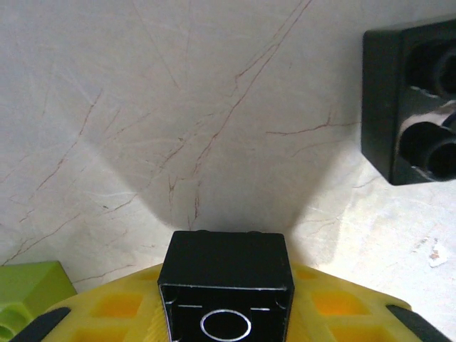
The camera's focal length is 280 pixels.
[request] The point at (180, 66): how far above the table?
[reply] 0.0 cm
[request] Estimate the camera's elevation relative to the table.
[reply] 7.5 cm
